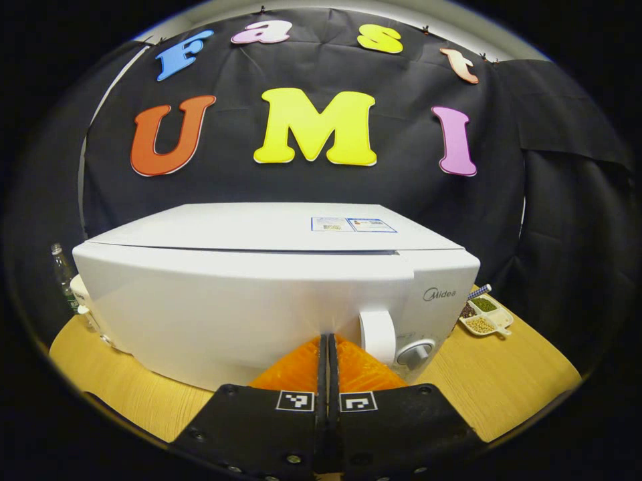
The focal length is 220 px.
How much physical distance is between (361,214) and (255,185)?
390 millimetres

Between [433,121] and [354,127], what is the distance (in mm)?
289

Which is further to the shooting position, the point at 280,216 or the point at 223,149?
the point at 223,149

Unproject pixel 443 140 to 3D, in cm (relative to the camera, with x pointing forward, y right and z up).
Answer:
(55.4, 40.3, 38.3)

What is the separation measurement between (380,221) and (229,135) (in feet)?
1.725

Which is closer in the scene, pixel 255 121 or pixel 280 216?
pixel 280 216

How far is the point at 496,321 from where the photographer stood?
0.312 m

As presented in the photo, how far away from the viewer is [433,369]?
250 mm

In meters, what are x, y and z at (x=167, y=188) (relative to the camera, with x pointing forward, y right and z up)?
(0.494, -0.455, 0.175)

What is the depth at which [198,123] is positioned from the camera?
46.3 centimetres

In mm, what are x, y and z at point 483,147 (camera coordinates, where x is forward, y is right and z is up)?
(533, 581, 389)

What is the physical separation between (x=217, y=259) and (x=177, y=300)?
0.051 meters

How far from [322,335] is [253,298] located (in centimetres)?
5.5

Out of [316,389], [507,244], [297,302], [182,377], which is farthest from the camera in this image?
[507,244]

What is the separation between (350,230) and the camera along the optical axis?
0.195m

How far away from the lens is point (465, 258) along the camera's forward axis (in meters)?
0.136

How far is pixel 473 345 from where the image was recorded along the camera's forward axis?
0.283 m

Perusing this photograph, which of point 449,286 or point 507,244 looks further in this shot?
point 507,244

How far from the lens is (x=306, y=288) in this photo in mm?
123

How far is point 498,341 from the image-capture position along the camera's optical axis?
27.0 centimetres

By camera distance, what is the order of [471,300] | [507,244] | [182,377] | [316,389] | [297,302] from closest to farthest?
[316,389]
[297,302]
[182,377]
[471,300]
[507,244]

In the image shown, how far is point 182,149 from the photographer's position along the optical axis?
0.474m

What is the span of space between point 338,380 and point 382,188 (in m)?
0.605
